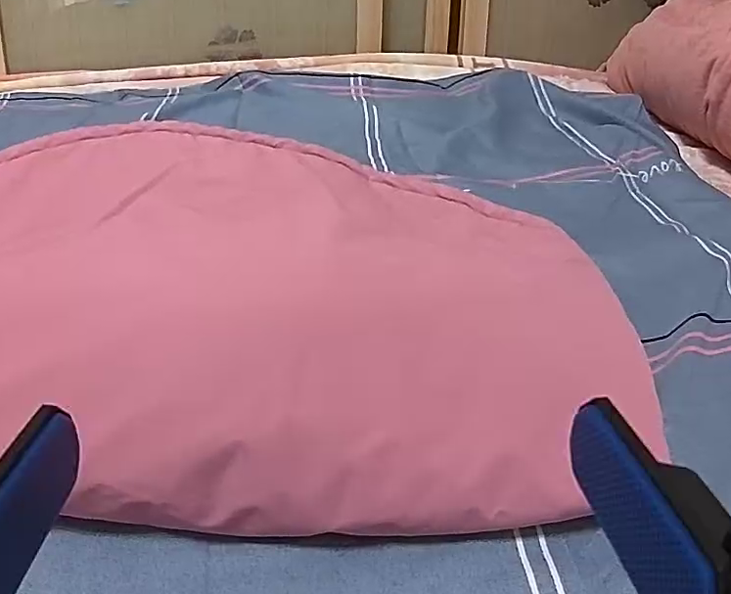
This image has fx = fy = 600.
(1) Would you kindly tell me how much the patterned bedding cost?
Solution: I'm sorry, but the photo doesn't show what the bedding cost.
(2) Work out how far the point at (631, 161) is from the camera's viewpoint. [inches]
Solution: 29.8
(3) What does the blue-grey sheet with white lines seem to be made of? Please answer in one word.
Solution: Fabric
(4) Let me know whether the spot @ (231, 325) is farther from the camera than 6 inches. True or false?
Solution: true
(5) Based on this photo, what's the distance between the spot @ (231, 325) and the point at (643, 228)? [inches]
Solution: 20.6
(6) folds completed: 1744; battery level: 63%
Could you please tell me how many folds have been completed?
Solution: So far, 1744 folds have been completed.
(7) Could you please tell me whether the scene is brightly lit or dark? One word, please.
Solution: Bright
